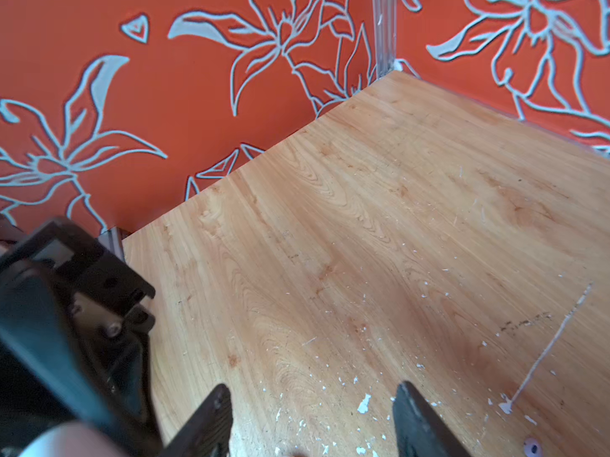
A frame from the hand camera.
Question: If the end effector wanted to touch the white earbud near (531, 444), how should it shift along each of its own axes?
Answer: right: 20.3 cm; down: 19.1 cm; forward: 8.8 cm

